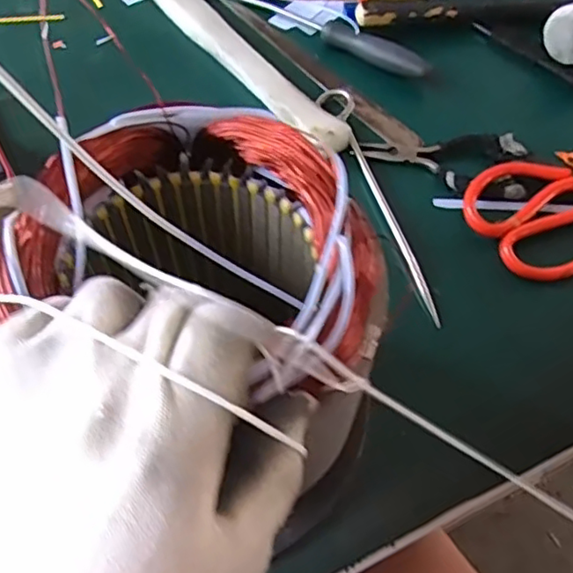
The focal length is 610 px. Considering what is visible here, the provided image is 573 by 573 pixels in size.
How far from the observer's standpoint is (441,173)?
0.453m

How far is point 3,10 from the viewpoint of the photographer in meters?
0.551

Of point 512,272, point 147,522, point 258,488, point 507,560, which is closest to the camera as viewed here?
point 147,522

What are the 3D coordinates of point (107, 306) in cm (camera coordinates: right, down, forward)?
(-5.3, 0.6, 18.1)

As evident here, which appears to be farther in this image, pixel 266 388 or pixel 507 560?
pixel 507 560

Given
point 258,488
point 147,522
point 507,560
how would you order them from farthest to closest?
point 507,560 → point 258,488 → point 147,522

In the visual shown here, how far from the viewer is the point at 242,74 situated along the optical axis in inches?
19.51

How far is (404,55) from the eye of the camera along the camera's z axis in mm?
501

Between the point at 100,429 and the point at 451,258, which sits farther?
the point at 451,258

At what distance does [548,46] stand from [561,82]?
0.105 feet

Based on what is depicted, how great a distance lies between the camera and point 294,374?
196mm

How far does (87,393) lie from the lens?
0.169 metres

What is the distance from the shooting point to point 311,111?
466 mm

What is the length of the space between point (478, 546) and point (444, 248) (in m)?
0.766

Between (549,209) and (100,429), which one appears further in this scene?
(549,209)

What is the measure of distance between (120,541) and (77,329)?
0.196 ft

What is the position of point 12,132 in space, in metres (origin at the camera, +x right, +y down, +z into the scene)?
(-0.218, -0.123, 0.480)

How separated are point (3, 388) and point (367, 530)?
242mm

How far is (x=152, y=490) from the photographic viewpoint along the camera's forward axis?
155mm

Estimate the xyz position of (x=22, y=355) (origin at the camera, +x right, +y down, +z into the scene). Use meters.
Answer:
(-0.077, 0.020, 0.177)

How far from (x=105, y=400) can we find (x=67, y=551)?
3.8cm

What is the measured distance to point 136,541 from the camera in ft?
0.504

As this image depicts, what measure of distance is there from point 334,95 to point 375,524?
12.77 inches
